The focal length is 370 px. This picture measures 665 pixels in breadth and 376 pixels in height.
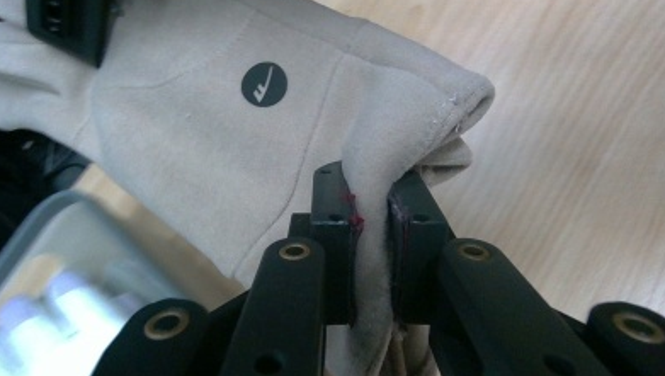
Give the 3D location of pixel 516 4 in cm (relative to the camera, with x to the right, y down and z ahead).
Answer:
(13.3, -13.3, 26.3)

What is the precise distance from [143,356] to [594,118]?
0.248 m

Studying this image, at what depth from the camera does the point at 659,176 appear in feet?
0.618

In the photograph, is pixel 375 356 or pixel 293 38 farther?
pixel 293 38

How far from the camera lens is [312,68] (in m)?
0.139

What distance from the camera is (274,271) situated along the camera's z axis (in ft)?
0.214

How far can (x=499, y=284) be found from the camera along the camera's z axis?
6.2 cm

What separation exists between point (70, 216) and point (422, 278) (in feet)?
0.868

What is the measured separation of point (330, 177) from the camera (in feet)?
0.324

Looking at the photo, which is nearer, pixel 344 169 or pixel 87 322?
pixel 344 169

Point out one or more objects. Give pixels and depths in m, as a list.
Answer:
- beige glove (223, 138): 0.140 m

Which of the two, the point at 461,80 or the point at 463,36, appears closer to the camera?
the point at 461,80

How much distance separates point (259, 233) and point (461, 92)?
0.072 m

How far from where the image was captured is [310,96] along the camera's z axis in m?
0.132

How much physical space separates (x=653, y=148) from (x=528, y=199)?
66 millimetres

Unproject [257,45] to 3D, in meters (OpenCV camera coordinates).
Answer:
(-0.033, -0.062, 0.158)

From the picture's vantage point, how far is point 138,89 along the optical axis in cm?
16.7

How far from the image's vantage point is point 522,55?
0.806 feet
